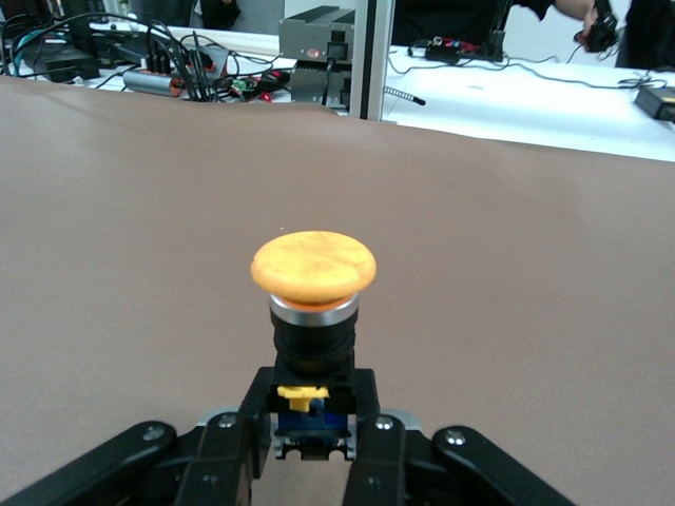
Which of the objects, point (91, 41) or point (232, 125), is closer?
point (232, 125)

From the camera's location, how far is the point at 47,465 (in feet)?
0.592

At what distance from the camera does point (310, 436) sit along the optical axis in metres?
0.134

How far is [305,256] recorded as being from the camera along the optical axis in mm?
125

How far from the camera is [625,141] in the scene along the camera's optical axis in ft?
1.931

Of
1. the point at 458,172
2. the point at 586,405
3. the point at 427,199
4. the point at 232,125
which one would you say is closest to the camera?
the point at 586,405

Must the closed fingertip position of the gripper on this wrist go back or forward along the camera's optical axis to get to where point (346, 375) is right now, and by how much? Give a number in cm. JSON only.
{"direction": "back", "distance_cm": 3.2}

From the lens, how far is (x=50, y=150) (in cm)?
45.7

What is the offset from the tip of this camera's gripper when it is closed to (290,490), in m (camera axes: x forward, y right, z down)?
(0.011, -0.011, 0.038)

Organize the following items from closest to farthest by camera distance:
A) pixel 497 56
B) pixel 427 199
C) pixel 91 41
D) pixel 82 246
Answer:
pixel 82 246, pixel 427 199, pixel 91 41, pixel 497 56

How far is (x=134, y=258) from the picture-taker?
0.992 feet

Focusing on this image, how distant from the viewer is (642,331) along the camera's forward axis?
261 mm

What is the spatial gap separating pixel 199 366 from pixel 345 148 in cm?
33.3

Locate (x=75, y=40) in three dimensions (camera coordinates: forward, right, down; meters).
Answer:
(0.795, -0.520, -0.426)

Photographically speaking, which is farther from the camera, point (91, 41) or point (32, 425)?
point (91, 41)

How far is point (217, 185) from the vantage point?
402 mm

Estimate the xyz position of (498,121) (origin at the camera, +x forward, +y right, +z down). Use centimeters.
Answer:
(63.7, 24.7, -21.3)

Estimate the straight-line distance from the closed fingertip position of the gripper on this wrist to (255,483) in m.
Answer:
0.047

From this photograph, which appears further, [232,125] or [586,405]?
[232,125]

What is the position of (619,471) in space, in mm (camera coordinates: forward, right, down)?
(187, 129, 99)

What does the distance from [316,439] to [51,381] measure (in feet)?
0.550

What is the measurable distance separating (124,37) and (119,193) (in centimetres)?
71.1

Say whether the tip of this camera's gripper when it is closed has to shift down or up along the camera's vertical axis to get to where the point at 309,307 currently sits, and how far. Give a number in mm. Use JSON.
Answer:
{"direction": "up", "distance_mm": 48}

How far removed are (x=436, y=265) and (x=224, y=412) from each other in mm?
219

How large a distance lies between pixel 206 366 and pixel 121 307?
0.080m

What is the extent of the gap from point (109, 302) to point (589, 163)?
51.4 centimetres

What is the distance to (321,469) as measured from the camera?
18.2 cm
